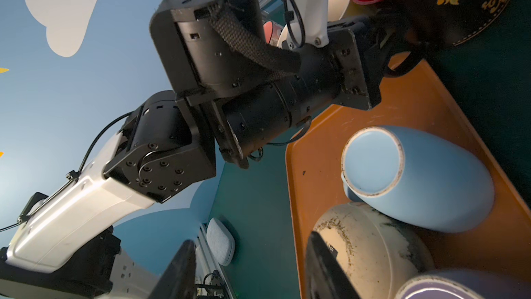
How far are you from the light blue mug at [421, 180]? Measure from the fingertips. Tell me briefly.
158 mm away.
